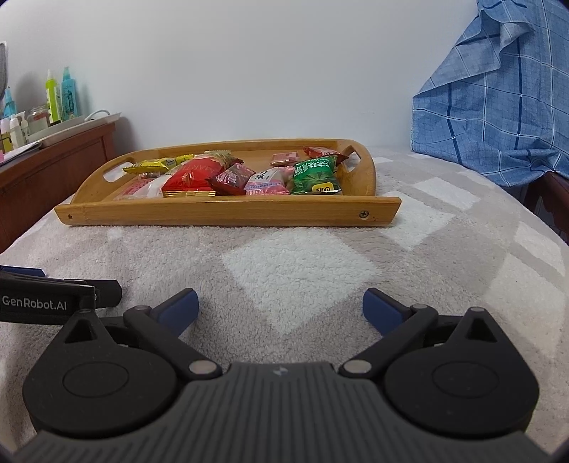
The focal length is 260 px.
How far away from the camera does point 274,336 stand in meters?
0.138

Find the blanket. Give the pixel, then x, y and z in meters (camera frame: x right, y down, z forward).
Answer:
[302,270], at (0.015, 0.030, 0.181)

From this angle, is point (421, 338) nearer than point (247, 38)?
Yes

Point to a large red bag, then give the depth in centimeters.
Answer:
(193,176), 25.0 centimeters

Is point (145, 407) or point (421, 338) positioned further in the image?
point (421, 338)

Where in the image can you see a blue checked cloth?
(498, 106)

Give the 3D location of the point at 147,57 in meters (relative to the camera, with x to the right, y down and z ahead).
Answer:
(-0.369, -0.464, 0.554)

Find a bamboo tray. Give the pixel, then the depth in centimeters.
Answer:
(227, 213), 22.3 centimeters

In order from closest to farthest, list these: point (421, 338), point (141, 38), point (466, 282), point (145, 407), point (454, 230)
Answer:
point (145, 407) → point (421, 338) → point (466, 282) → point (454, 230) → point (141, 38)

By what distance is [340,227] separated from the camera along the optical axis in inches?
8.73

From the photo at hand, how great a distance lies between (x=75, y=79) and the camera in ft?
1.871

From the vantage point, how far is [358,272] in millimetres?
176

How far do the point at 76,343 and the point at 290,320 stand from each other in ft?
0.378

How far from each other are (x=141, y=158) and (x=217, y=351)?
385mm

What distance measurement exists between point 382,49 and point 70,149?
768mm

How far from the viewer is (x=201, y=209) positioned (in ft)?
0.731

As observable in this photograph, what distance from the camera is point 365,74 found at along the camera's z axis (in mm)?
553

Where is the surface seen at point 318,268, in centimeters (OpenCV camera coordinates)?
(2.6, 2.9, 18.3)

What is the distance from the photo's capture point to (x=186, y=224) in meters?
0.235

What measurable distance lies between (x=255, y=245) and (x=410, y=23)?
26.61 inches

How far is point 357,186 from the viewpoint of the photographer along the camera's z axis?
24.2cm

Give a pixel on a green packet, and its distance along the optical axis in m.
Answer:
(315,176), 0.241 m
